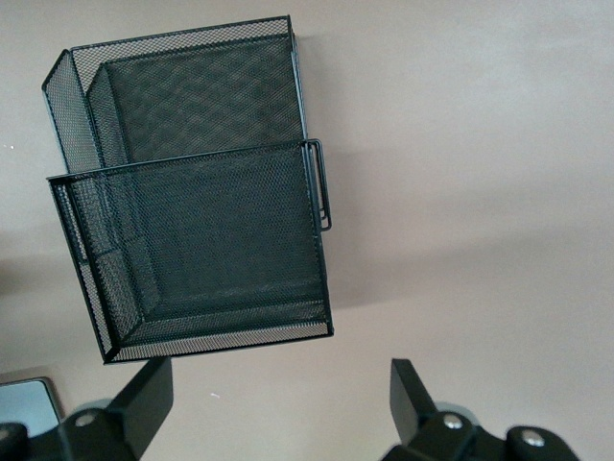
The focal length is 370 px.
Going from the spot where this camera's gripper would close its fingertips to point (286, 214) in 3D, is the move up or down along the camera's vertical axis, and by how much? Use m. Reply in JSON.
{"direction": "up", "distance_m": 0.083}

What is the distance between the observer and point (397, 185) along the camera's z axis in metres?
0.50

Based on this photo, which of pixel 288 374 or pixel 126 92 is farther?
pixel 288 374

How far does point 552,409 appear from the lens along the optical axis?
572 mm

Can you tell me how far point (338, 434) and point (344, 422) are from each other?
0.03 metres

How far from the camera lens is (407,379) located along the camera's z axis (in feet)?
0.42

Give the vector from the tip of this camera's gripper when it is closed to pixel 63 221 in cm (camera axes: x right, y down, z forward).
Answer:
(-22.7, -7.0, 19.3)

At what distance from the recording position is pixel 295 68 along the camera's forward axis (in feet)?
1.24

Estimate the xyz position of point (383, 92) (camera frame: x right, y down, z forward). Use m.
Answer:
(0.094, -0.177, 0.471)

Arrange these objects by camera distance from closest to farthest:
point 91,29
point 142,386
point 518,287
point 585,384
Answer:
point 142,386 → point 91,29 → point 518,287 → point 585,384

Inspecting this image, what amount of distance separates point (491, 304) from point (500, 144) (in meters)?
0.23

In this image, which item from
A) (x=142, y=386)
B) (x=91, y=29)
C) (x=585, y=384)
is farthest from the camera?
(x=585, y=384)

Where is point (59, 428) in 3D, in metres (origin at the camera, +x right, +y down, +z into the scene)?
(-0.070, 0.055, 0.103)

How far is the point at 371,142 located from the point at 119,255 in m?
0.34

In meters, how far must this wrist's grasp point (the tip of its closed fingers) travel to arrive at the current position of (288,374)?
0.43

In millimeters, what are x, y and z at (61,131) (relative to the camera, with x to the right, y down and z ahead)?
(-248, -101, 368)

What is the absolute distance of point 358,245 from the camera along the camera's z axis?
0.52 m

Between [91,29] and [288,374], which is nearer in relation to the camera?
[91,29]

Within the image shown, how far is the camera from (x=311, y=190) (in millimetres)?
366

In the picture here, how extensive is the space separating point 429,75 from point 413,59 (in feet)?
0.10

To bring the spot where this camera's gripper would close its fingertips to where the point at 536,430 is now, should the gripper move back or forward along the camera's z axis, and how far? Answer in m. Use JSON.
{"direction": "back", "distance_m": 0.066}

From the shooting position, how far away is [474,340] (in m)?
0.55

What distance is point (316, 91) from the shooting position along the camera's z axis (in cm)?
47.1

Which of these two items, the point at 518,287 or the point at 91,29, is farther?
the point at 518,287

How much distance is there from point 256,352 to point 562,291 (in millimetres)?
453

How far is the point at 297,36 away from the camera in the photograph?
0.46 meters

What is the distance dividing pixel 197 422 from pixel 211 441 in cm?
4.2
